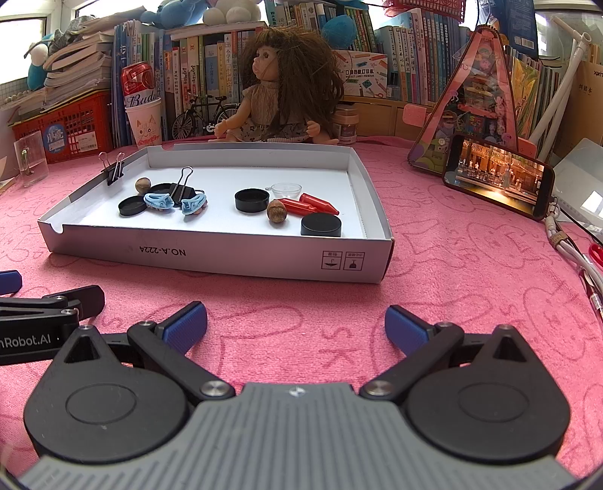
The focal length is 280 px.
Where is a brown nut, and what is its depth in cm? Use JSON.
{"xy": [277, 211], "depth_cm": 23.8}
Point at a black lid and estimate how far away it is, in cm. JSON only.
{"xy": [317, 223], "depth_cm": 22.6}
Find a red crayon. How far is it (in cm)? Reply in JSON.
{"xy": [323, 206], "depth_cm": 25.5}
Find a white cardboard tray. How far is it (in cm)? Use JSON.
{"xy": [227, 240], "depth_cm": 16.9}
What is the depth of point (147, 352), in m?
0.067
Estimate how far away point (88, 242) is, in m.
0.178
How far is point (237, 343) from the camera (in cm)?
14.2
